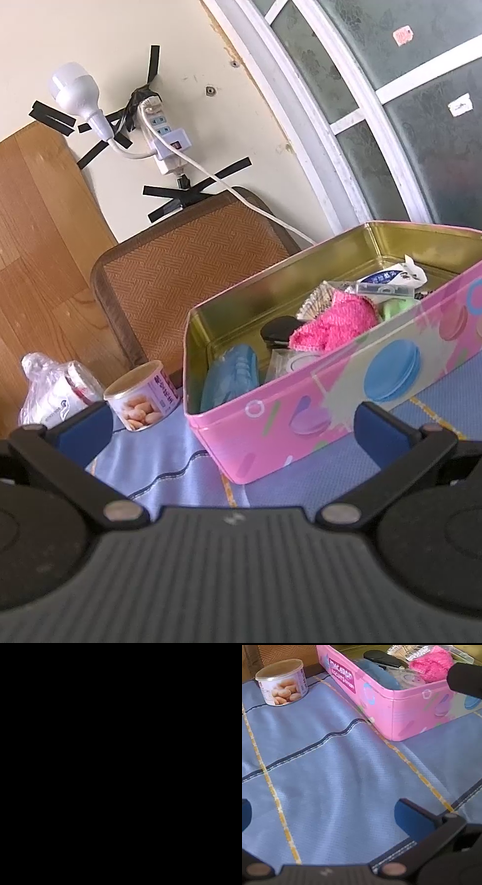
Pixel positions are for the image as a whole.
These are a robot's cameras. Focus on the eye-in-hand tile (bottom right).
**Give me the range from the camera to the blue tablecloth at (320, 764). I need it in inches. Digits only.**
10

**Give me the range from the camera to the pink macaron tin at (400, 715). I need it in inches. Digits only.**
10

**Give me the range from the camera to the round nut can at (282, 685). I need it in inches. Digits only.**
13

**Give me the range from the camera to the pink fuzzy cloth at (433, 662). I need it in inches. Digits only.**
13

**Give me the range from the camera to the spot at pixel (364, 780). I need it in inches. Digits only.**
9

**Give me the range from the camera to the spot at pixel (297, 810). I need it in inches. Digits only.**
9

